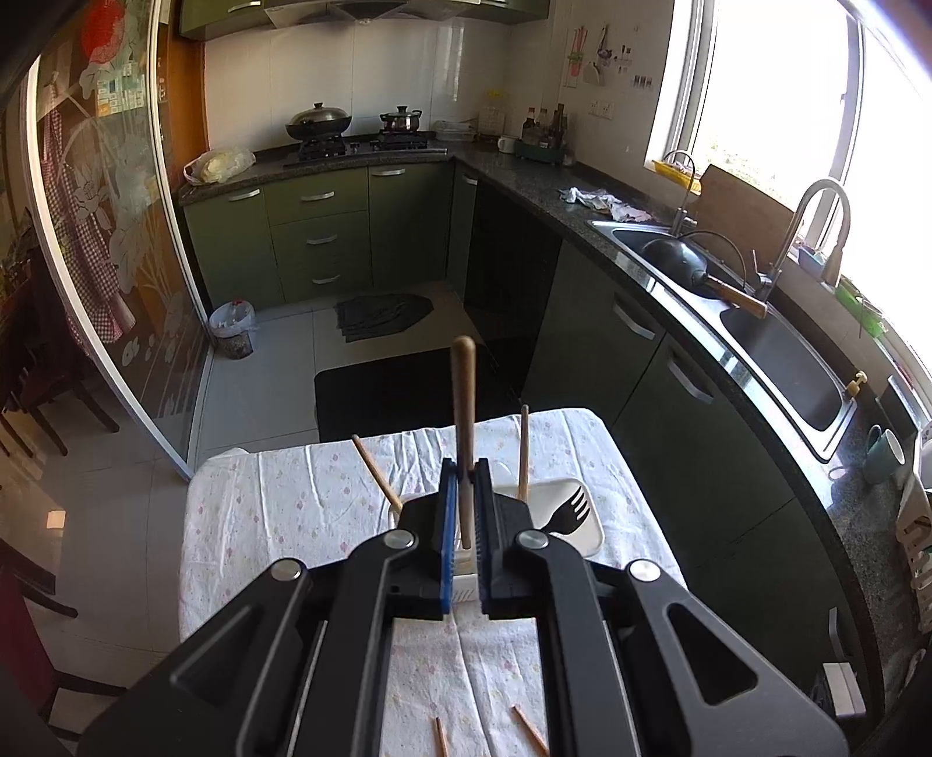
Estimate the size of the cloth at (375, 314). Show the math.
Real size ≈ 51.0 cm
Endpoints: (338, 322), (432, 304)
Size in pixels = √((432 - 338)² + (322 - 304)²) = 96 px
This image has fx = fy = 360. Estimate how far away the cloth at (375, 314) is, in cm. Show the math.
Distance from the camera = focal length · real size / size in pixels = 360 · 51.0 / 96 = 191.2 cm
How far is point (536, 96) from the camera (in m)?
1.42
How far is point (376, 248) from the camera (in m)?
1.66
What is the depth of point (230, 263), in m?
1.40
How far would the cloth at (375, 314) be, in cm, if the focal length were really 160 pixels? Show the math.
Distance from the camera = focal length · real size / size in pixels = 160 · 51.0 / 96 = 85.0 cm
